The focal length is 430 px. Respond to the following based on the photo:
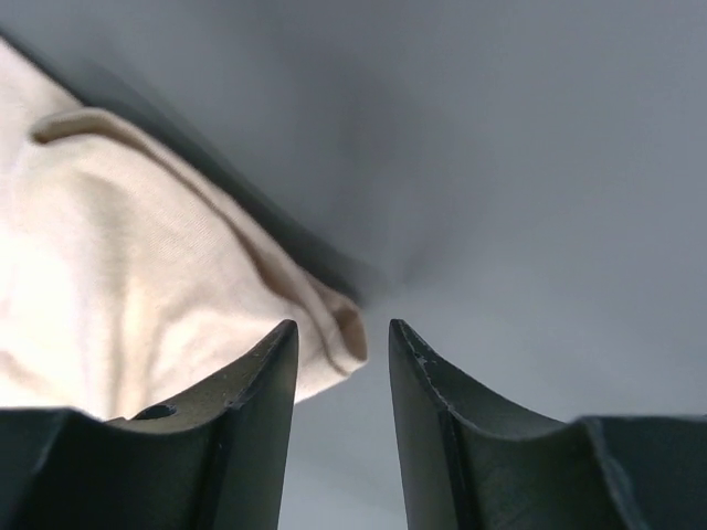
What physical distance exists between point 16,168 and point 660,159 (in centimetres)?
20.1

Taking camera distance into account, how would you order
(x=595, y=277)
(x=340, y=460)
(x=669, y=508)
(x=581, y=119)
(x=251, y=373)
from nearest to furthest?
1. (x=669, y=508)
2. (x=251, y=373)
3. (x=581, y=119)
4. (x=595, y=277)
5. (x=340, y=460)

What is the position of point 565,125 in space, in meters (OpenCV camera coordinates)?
(0.060, -0.041, 0.122)

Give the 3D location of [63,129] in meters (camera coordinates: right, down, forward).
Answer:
(-0.091, -0.044, 0.135)

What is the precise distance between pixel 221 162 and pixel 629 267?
0.460 ft

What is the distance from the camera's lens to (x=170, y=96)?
0.130m

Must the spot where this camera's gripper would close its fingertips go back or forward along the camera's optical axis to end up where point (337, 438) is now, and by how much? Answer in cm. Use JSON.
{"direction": "forward", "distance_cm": 6.7}

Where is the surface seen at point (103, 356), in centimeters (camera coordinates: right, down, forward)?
(-11.3, 4.0, 19.5)

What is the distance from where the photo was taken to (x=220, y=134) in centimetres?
13.5

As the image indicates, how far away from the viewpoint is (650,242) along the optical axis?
139 mm

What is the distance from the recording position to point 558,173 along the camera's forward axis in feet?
0.426

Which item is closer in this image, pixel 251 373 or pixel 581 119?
pixel 251 373

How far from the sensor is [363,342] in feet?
0.545

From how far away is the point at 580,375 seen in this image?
6.86 inches

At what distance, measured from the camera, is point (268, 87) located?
4.95 inches

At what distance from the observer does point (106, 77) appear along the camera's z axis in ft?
0.425

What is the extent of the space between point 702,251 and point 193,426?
158mm

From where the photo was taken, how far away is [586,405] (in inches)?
7.22

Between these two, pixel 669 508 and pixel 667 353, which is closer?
pixel 669 508

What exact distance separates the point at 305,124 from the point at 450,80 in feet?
0.143

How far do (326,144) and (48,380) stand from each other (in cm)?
19.0

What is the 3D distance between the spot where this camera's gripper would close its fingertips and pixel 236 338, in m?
0.048

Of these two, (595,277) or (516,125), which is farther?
(595,277)

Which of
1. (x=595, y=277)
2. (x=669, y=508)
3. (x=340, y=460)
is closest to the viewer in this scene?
(x=669, y=508)

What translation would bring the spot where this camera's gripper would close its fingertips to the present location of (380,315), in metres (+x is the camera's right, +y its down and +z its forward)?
(0.014, -0.002, 0.020)

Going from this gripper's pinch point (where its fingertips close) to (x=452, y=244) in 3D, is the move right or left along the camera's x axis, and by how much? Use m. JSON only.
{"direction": "right", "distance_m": 0.037}

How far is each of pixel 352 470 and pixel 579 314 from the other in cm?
14.4
